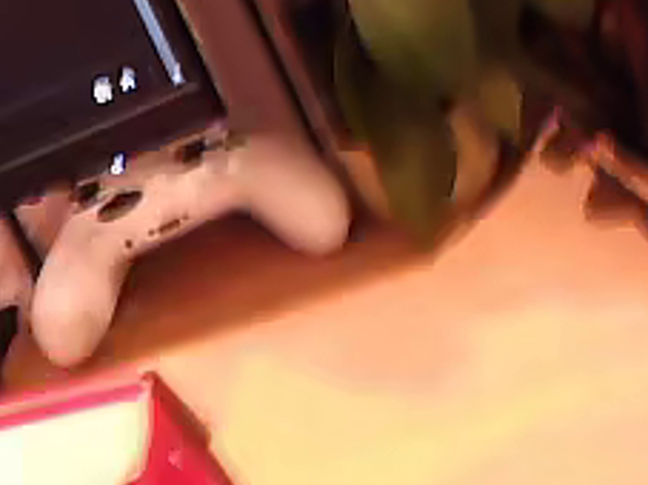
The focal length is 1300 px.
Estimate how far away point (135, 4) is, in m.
0.44
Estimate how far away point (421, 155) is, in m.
0.52
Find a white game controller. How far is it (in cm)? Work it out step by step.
Pixel: (206, 181)
Endpoints: (36, 293), (324, 167)
Apparent size = sqrt((324 - 36)**2 + (293 - 167)**2) = 314 px
Actual size ~ 14.5 cm
Distance = focal length * actual size / apparent size = 1300 * 14.5 / 314 = 60.0 cm
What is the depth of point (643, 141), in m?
0.48
